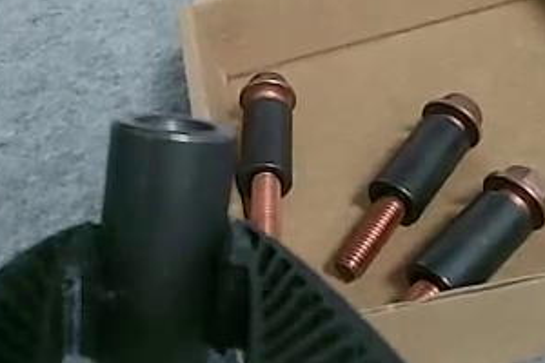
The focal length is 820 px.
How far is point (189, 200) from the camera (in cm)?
12.4
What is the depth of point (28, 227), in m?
0.293
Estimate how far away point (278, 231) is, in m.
0.254
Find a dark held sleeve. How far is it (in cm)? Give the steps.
Pixel: (162, 240)
Opposite edges: (97, 237), (224, 256)
Apparent size = sqrt((224 - 97)^2 + (256 - 237)^2) = 128 px
Actual size: about 2.0 cm
Depth = focal length * actual size / apparent size = 820 * 2.0 / 128 = 12.8 cm
